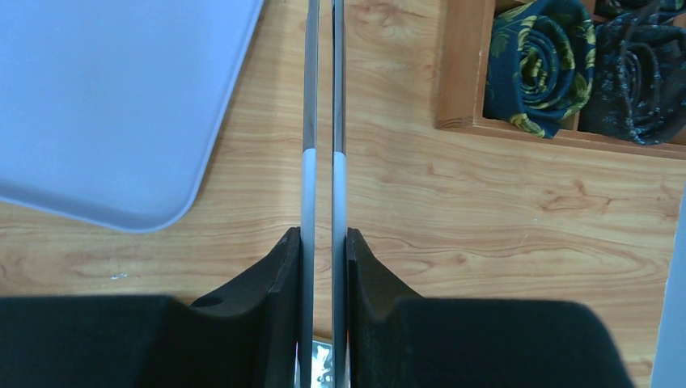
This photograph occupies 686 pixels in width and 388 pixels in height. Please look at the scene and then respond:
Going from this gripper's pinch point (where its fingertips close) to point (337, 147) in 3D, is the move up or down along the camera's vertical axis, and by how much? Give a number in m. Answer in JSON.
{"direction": "up", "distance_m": 0.037}

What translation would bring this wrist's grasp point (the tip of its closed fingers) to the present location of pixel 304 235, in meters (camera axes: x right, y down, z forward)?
(-0.007, -0.003, -0.016)

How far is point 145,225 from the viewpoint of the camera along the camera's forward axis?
0.739ft

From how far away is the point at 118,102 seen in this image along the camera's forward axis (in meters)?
0.215

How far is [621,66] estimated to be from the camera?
0.227m

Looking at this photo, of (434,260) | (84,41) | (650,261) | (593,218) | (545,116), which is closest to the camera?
(84,41)

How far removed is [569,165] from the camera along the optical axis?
12.59 inches

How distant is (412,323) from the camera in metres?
0.032

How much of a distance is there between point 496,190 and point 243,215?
0.693ft

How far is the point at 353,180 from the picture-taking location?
265mm

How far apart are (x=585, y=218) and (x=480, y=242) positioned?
4.70 inches

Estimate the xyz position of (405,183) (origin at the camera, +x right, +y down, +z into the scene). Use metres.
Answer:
(0.052, -0.006, 0.276)

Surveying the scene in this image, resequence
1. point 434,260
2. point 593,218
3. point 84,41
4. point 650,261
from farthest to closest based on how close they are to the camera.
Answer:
1. point 650,261
2. point 593,218
3. point 434,260
4. point 84,41

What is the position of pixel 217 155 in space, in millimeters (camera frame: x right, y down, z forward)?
(-83, -25, 236)

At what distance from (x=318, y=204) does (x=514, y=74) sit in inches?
6.15

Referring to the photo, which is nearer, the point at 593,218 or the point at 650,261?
the point at 593,218

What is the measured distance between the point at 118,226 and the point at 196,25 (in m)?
0.138

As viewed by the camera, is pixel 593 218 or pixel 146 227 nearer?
pixel 146 227

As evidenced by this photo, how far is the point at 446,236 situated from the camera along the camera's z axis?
0.292 metres

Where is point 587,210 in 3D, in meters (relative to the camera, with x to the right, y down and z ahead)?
(0.238, 0.018, 0.331)

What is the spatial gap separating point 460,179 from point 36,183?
11.63 inches

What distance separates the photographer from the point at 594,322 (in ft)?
0.117

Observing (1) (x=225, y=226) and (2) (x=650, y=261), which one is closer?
(1) (x=225, y=226)

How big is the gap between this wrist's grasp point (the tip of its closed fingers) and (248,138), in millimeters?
122

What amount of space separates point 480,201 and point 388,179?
0.088 m

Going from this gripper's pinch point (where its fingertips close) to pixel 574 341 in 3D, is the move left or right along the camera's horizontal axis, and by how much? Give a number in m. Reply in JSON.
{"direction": "right", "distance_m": 0.027}

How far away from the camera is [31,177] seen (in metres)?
0.207
